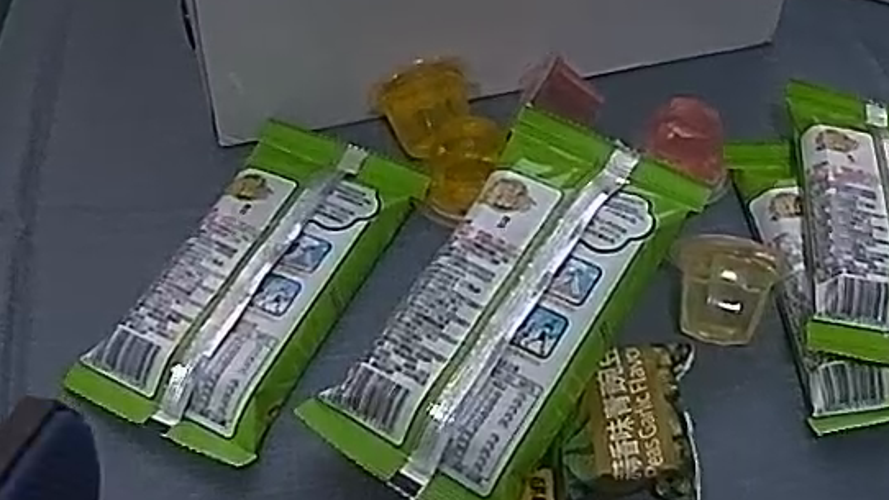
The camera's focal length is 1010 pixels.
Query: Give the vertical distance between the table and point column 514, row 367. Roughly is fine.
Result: 35 mm.
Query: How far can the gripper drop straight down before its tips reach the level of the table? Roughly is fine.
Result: 191 mm.
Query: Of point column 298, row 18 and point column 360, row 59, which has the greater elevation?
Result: Point column 298, row 18.
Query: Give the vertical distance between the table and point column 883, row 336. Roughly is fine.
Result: 26 mm.
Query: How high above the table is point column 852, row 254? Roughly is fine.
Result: 33 mm.
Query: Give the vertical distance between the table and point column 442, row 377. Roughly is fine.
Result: 32 mm.
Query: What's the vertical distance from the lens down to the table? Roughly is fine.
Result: 303 mm.
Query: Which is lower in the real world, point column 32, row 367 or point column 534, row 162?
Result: Point column 32, row 367.
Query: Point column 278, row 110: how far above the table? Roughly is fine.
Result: 15 mm.
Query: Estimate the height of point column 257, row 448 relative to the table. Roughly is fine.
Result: 0 mm.
